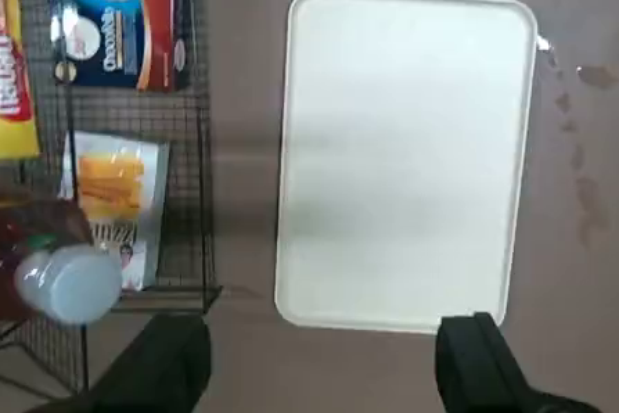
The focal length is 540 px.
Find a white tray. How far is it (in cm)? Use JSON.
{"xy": [395, 160], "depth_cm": 60.5}
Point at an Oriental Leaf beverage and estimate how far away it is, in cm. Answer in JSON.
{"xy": [14, 265], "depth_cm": 30.0}
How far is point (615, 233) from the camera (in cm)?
62.0
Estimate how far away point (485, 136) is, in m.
0.60
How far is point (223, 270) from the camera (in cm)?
62.3
